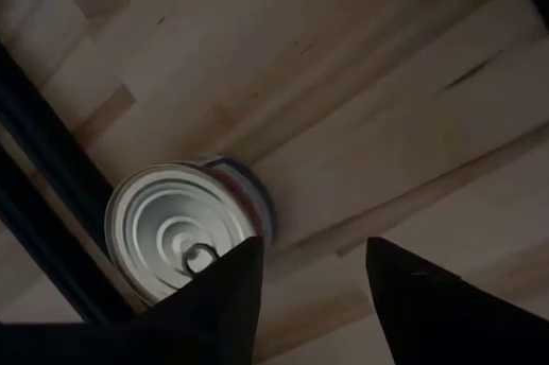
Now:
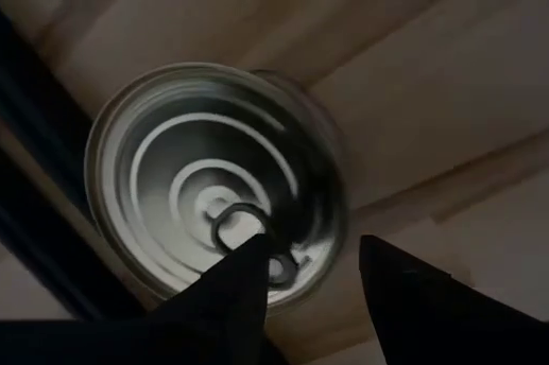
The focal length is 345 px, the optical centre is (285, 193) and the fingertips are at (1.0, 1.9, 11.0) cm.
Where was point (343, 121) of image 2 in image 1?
[277, 187]
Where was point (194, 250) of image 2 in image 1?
[171, 273]
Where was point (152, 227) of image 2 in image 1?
[144, 256]
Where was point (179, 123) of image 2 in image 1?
[163, 195]
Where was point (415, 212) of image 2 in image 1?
[324, 248]
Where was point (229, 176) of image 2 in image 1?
[193, 227]
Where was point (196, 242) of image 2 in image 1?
[172, 267]
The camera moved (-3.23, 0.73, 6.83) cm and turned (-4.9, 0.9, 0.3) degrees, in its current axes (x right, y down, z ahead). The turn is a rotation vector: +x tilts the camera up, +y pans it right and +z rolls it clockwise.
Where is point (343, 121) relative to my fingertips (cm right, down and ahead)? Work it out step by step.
Match in image 1: (277, 187)
Lens distortion: small
With the camera's turn undone = (277, 187) rotated by (4.9, -0.9, -0.3) degrees = (271, 157)
Parallax in x = 271 − 343 = -72 px
Pixels from centre = 271 − 285 = -14 px
Depth = (focal length × move right − pixels from centre × move ahead) ÷ parallax = (345 × (-3.23) − (-14) × 6.83) ÷ (-72) = (-1114.35 − (-95.62)) ÷ (-72) = -1018.73 ÷ (-72) = 14.1 cm
Right of the camera = (x − centre x) × depth ÷ focal length = (343 − 285) × 14.1 ÷ 345 = 2.4 cm
Down from the camera = (y − centre y) × depth ÷ focal length = (121 − 193) × 14.1 ÷ 345 = -2.9 cm
From the fingertips = (right, down, depth) − fingertips = (2.4, -2.9, 14.1) − (1.0, 1.9, 11.0) = (1.4, -4.8, 3.1) cm
Is that point where the fingertips would close? no
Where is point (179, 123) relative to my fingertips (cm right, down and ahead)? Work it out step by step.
Match in image 1: (163, 195)
Lens distortion: small
With the camera's turn undone = (163, 195) rotated by (4.9, -0.9, -0.3) degrees = (156, 166)
Parallax in y = 166 − 123 = 43 px
Pixels from centre = 166 − 193 = -27 px
Depth = (focal length × move down − pixels from centre × move ahead) ÷ parallax = (345 × 0.73 − (-27) × 6.83) ÷ 43 = (251.85 − (-184.41)) ÷ 43 = 436.26 ÷ 43 = 10.1 cm
Right of the camera = (x − centre x) × depth ÷ focal length = (179 − 285) × 10.1 ÷ 345 = -3.1 cm
Down from the camera = (y − centre y) × depth ÷ focal length = (123 − 193) × 10.1 ÷ 345 = -2.0 cm
From the fingertips = (right, down, depth) − fingertips = (-3.1, -2.0, 10.1) − (1.0, 1.9, 11.0) = (-4.1, -3.9, -0.9) cm
Is that point where the fingertips would close? no
